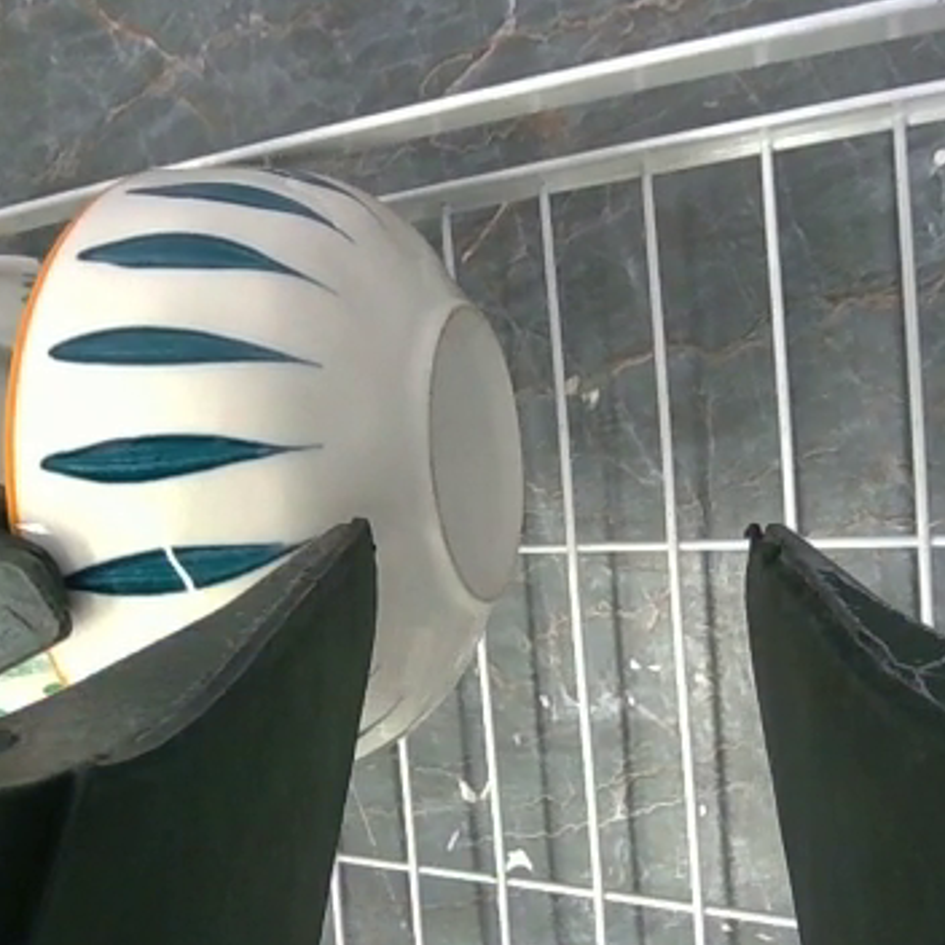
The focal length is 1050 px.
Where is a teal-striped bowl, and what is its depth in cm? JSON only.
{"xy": [251, 412], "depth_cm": 14.6}
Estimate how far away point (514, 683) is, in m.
0.308
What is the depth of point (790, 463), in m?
0.265
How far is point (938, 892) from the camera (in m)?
0.074
